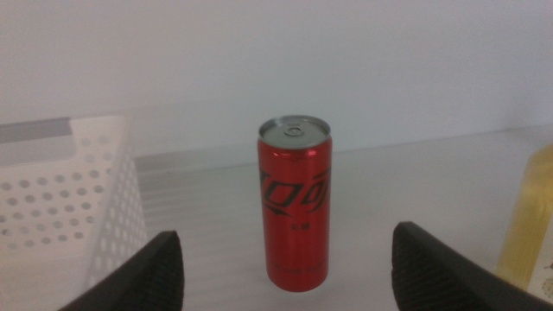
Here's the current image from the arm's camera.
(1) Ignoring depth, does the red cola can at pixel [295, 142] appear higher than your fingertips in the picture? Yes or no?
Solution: Yes
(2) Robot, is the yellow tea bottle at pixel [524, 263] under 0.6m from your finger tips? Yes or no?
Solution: Yes
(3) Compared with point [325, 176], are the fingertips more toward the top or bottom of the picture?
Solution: Bottom
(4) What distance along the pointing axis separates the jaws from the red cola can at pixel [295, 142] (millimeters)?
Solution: 163
